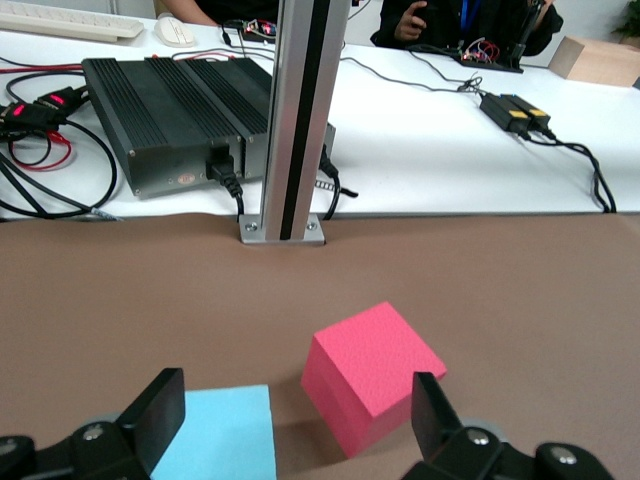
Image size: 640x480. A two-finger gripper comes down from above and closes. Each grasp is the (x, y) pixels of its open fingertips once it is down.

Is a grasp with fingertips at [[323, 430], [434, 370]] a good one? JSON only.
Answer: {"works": true}

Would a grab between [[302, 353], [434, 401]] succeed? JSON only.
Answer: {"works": true}

